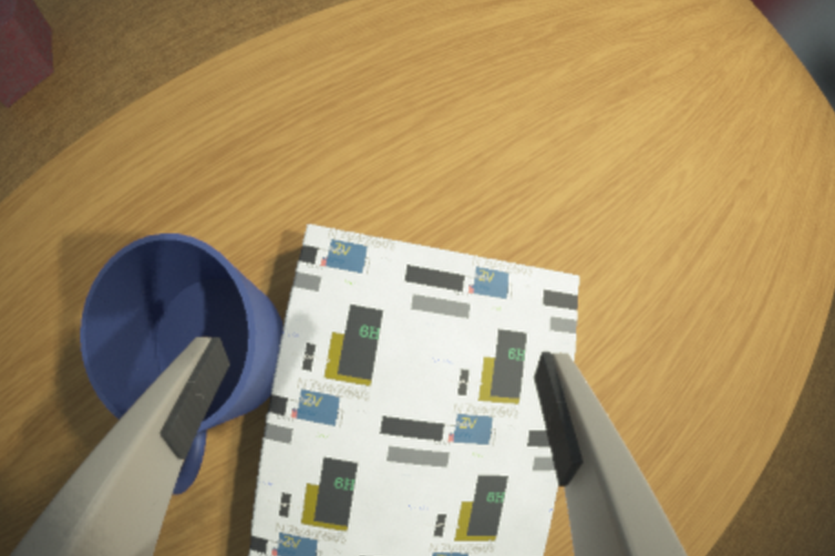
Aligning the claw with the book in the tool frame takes 0.3 inches right and 4.0 inches down.
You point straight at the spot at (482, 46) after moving 2.5 inches right and 2.6 inches up.
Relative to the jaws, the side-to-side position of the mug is 5.8 inches left.
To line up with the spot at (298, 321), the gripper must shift left.
